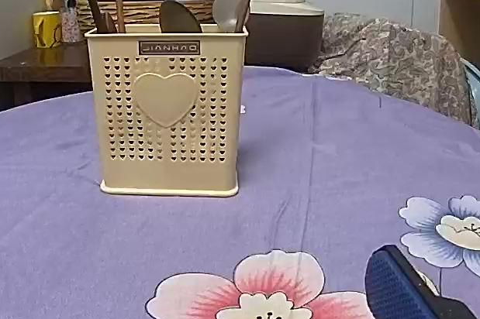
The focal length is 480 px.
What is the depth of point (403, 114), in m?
0.651
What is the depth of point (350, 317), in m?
0.274
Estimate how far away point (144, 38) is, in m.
0.402
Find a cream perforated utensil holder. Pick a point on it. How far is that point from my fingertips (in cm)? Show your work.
Where the fingertips would meet: at (179, 246), depth ≈ 12.9 cm
Cream perforated utensil holder: at (163, 89), depth ≈ 41.6 cm
Ahead = object depth - fingertip depth = 41.6 - 12.9 = 28.7 cm
Right of the fingertips ≈ -1.1 cm
Down from the fingertips ≈ -5.9 cm
Straight-line distance = √(ahead² + right² + down²) = √(28.7² + (-1.1)² + (-5.9)²) = 29.3 cm
